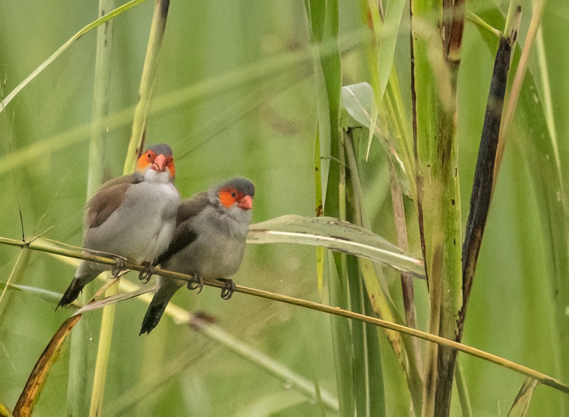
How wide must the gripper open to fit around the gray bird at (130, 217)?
0.043 meters.
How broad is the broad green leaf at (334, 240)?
0.014 meters.
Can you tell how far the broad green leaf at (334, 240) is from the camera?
0.402 meters.
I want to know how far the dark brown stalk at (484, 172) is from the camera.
0.385 meters.
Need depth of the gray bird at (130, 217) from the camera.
0.409 meters.
